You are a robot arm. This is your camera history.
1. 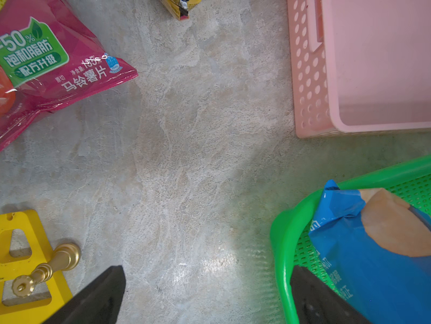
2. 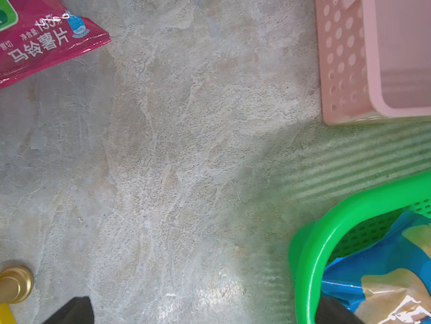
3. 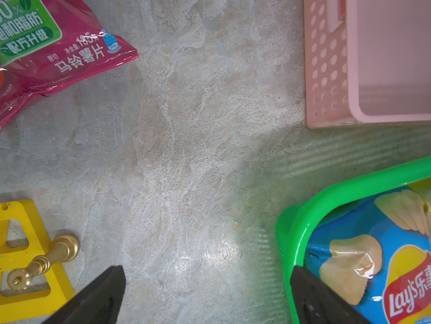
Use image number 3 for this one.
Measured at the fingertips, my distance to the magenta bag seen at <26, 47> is 219 mm.
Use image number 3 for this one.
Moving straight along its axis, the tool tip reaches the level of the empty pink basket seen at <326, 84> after 151 mm.
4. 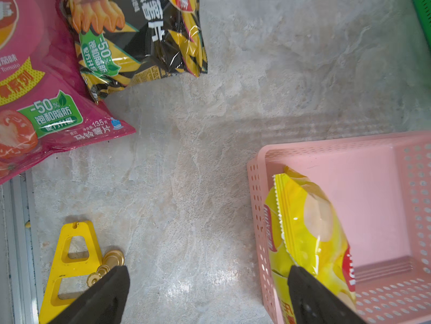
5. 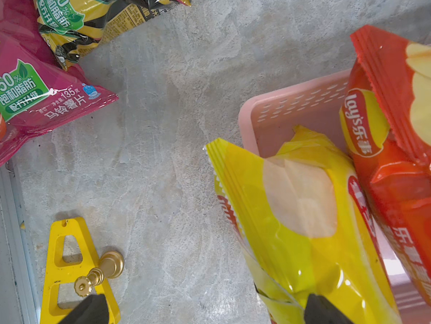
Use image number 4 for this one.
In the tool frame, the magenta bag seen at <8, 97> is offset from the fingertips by 224 mm left, 64 mm up and 152 mm forward.
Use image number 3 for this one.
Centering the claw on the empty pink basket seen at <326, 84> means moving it 127 mm right and 75 mm up.
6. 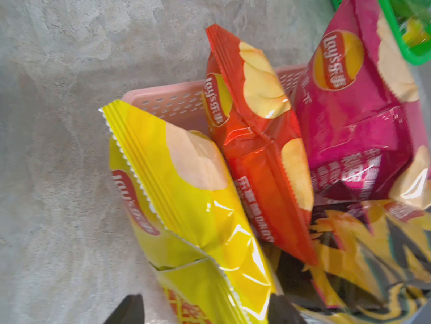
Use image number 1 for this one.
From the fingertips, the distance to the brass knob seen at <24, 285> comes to 184 mm.
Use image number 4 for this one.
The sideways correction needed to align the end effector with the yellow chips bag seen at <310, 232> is 82 mm right.
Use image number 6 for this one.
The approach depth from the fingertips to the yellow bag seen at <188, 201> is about 33 mm.
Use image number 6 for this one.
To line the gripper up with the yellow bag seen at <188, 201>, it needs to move 9 mm left.
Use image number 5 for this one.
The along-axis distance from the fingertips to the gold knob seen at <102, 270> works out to 132 mm.
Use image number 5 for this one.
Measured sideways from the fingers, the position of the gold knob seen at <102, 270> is 117 mm left.
